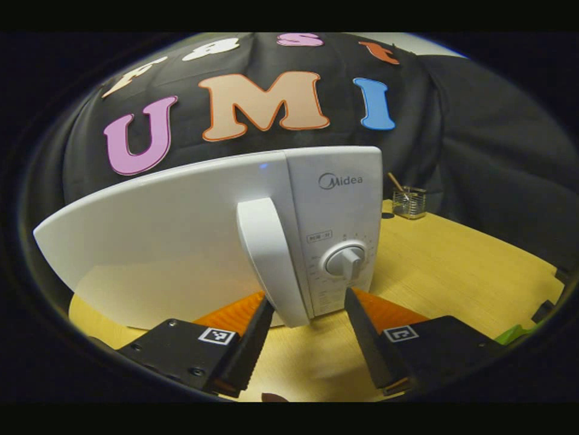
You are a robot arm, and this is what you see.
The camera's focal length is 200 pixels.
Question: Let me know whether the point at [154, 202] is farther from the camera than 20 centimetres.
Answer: No

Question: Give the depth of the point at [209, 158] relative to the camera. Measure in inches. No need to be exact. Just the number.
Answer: 18

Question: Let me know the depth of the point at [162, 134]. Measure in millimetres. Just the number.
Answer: 403

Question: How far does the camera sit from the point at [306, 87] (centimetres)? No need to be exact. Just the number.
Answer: 42

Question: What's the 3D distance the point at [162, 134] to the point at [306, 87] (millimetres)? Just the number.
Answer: 424

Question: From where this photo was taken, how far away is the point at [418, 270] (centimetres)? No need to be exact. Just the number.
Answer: 26

